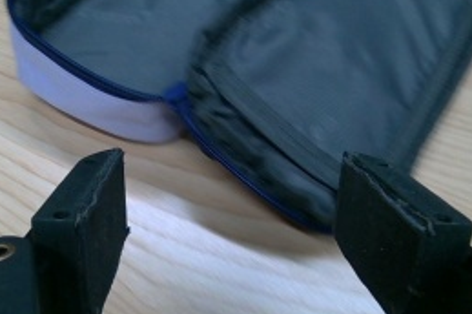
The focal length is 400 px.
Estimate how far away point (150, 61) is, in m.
0.197
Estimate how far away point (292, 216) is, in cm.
15.7
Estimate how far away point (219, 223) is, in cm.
16.4
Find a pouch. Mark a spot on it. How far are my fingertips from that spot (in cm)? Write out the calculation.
Where the fingertips would meet: at (229, 196), depth ≈ 11.2 cm
Pouch: at (285, 50), depth ≈ 17.2 cm
Ahead = object depth - fingertip depth = 17.2 - 11.2 = 6.0 cm
Right of the fingertips ≈ 2.9 cm
Down from the fingertips ≈ -5.9 cm
Straight-line distance = √(ahead² + right² + down²) = √(6.0² + 2.9² + (-5.9)²) = 8.9 cm
